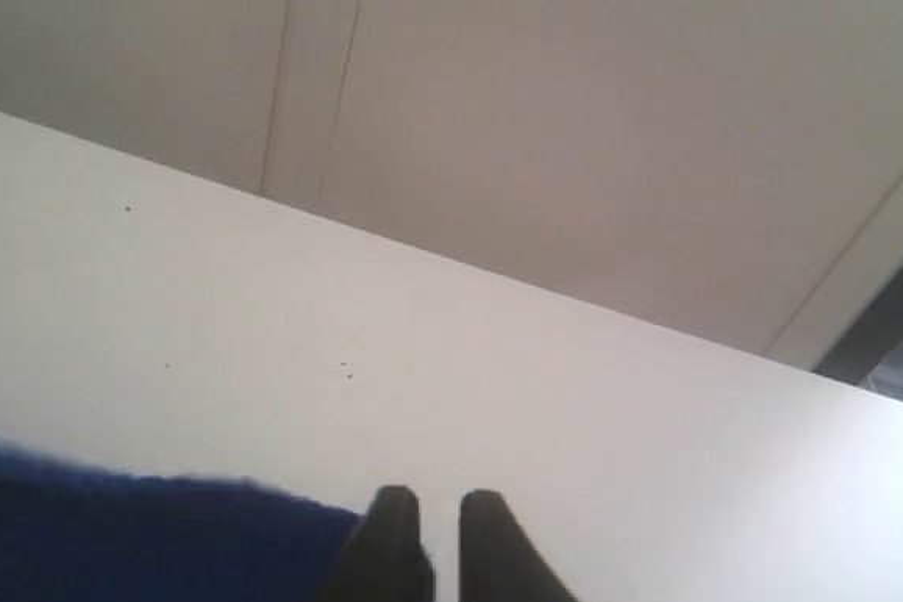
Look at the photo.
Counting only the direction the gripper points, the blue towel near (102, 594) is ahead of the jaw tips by 6.6 cm.
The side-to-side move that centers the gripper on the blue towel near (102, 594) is 8.6 cm left.
